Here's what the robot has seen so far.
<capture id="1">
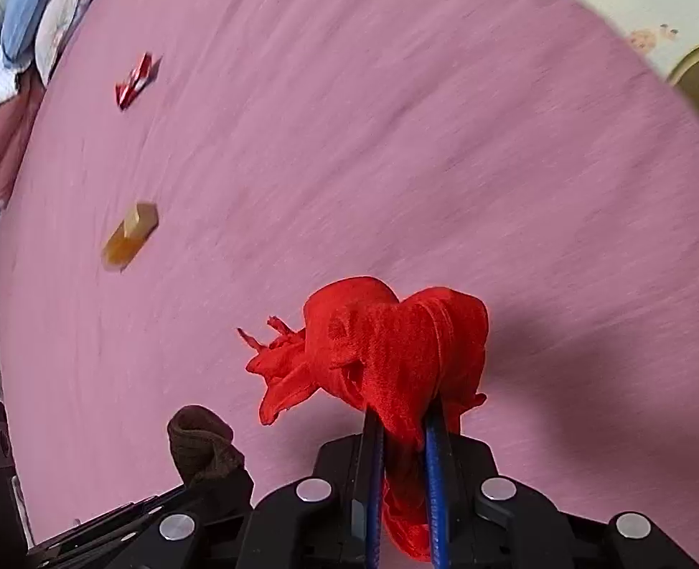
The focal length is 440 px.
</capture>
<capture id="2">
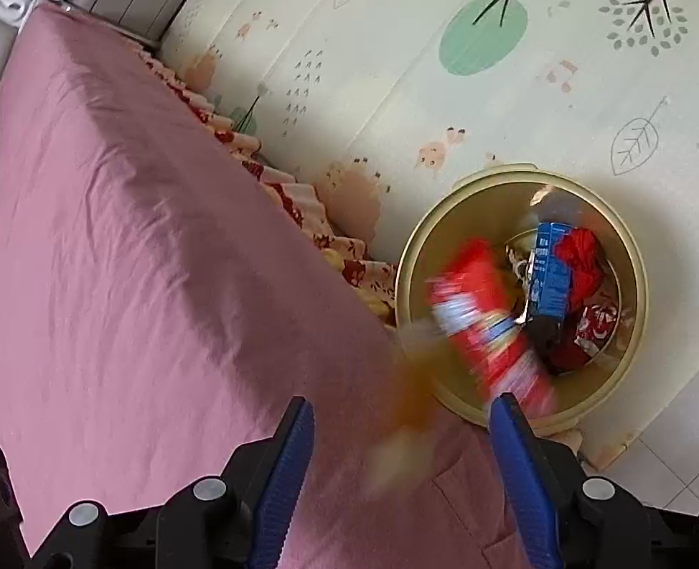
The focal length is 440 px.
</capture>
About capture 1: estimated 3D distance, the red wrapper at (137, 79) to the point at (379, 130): 43.6 cm
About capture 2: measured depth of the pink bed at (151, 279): 39.0 cm
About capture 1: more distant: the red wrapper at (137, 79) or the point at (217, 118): the red wrapper at (137, 79)
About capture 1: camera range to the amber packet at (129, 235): 46.3 cm
